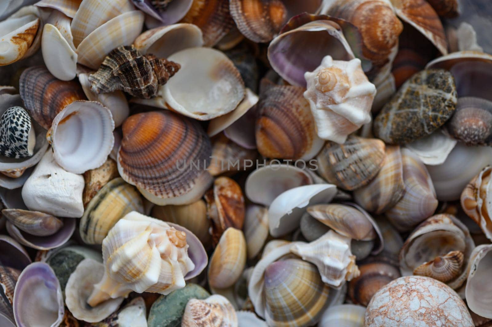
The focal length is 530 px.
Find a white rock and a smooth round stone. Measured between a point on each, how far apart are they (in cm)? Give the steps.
White rock: at (54, 189), depth ~ 16.6 cm
Smooth round stone: at (417, 107), depth ~ 18.2 cm
Offset across the image ~ 12.3 cm
Depth offset = 18.2 - 16.6 = 1.6 cm
Straight-line distance = sqrt(offset across the image**2 + depth offset**2) = sqrt(12.3**2 + 1.6**2) = 12.4 cm
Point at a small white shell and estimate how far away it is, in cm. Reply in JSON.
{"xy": [339, 98], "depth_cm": 17.3}
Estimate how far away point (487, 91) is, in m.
0.187
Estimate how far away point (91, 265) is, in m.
0.177
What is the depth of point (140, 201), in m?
0.186
